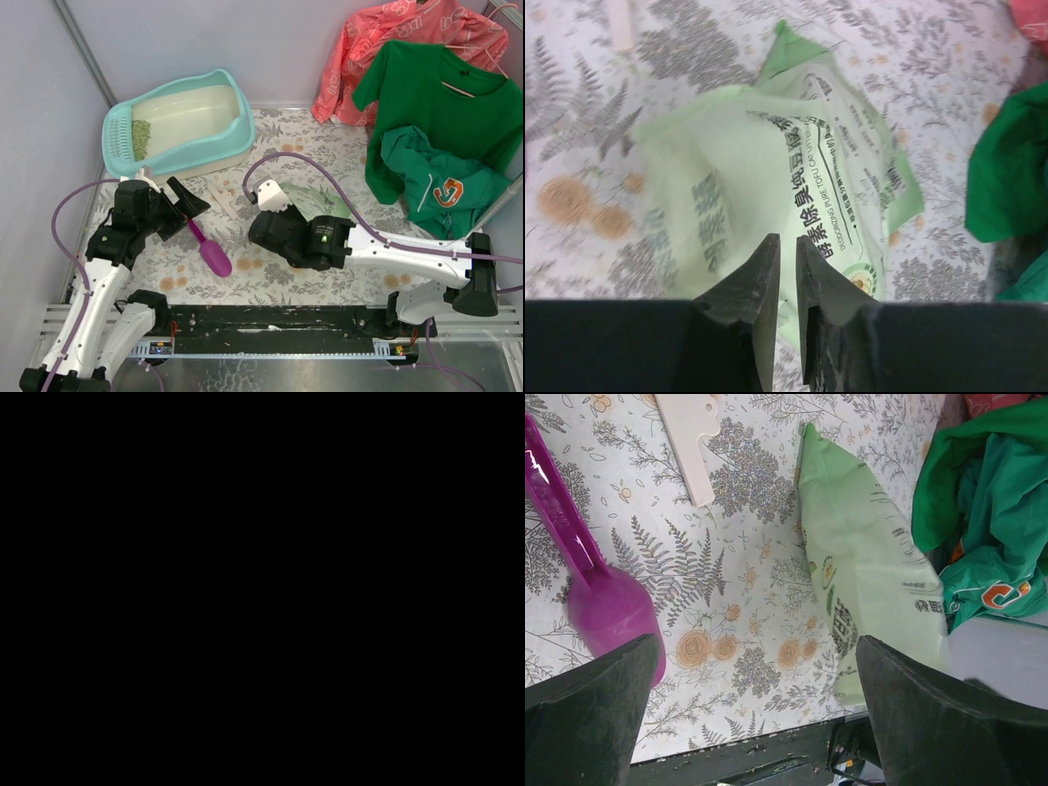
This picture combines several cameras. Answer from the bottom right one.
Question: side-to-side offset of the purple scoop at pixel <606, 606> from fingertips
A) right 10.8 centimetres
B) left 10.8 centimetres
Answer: B

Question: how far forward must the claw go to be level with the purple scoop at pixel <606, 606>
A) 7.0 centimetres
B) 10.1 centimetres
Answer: A

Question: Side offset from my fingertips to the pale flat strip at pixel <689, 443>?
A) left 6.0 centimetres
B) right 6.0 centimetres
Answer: A

